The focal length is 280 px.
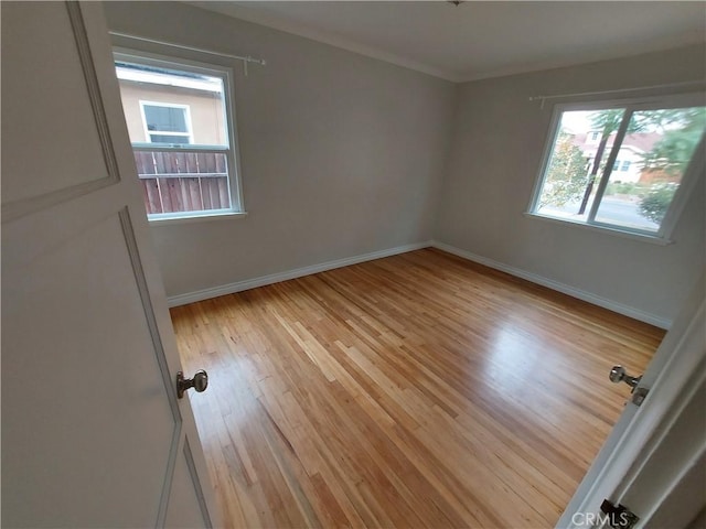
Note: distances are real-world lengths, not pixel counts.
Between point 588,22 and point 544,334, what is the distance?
248 cm

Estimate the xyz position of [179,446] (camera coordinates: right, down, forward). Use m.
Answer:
(-0.43, 0.45, 0.70)

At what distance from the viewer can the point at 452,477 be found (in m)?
1.35

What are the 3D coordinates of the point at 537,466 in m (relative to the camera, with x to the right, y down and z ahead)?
(0.93, 1.02, 1.42)

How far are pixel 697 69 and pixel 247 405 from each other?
4.18 m

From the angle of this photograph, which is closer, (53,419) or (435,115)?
(53,419)

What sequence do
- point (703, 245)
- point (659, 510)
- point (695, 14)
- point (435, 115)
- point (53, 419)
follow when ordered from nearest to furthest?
point (53, 419)
point (659, 510)
point (695, 14)
point (703, 245)
point (435, 115)

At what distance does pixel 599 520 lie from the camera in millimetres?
607

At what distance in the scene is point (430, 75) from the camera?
3555 mm

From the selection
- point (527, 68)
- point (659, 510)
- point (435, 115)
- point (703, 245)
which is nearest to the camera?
point (659, 510)

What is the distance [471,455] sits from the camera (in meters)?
1.46

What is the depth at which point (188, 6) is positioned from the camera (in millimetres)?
2029

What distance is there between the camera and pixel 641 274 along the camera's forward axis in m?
2.75

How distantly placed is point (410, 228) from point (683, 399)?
3.98 metres

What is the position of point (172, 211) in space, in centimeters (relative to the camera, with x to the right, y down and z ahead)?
(-156, -46, 244)

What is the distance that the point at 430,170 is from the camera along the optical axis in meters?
4.16

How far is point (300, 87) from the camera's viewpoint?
268 cm

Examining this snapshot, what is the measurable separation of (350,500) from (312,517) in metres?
0.17

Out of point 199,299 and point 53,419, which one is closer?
point 53,419

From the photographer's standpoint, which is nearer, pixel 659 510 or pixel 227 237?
pixel 659 510

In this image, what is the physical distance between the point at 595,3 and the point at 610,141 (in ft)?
4.46

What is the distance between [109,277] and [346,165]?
10.1 feet

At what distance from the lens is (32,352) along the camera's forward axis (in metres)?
0.29
